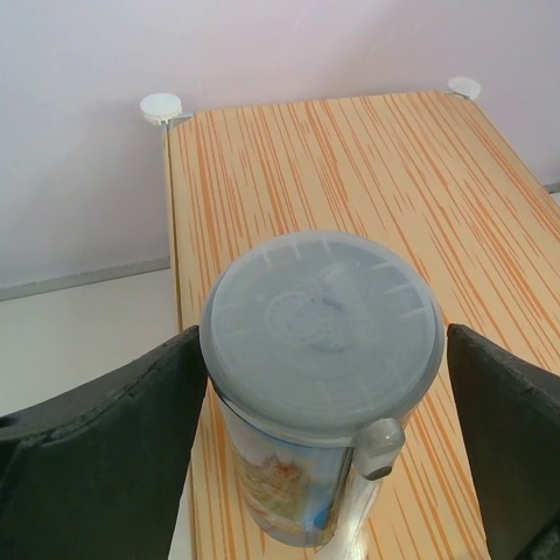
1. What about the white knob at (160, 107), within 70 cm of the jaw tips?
yes
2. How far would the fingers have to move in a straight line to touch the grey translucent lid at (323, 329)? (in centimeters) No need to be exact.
4
